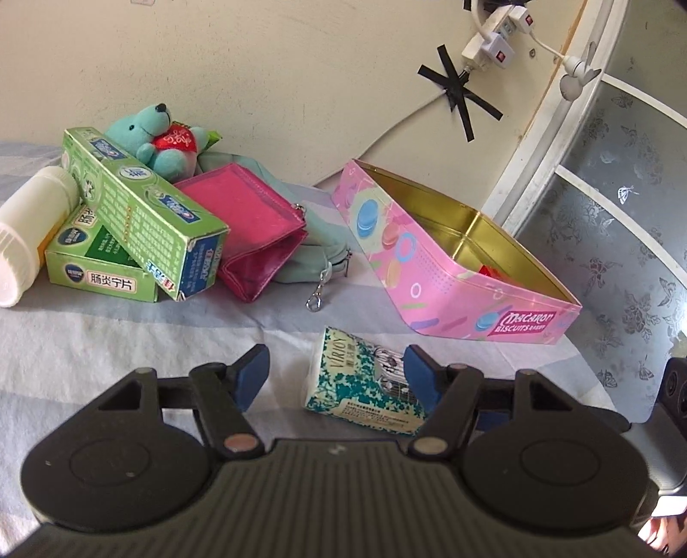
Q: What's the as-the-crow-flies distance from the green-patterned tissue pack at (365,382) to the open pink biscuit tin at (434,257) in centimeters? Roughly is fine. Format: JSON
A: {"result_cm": 14}
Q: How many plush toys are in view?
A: There is one plush toy.
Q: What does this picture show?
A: It shows a black two-fingered gripper at a small patterned pack on a cloth-covered surface, with assorted household items behind it.
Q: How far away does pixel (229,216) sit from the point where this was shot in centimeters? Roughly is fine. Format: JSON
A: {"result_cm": 21}
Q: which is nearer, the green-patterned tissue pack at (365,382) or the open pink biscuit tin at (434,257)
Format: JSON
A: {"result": "green-patterned tissue pack"}
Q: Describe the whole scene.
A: A black gripper reaches over a surface covered with a pale striped cloth, with a small teal-and-white patterned pack between its fingers. Behind it are green boxes, a white bottle, a plush toy, a pink pouch and an open pink tin with a gold inside. A power strip hangs on the cream wall, next to a frosted panel with a butterfly pattern.
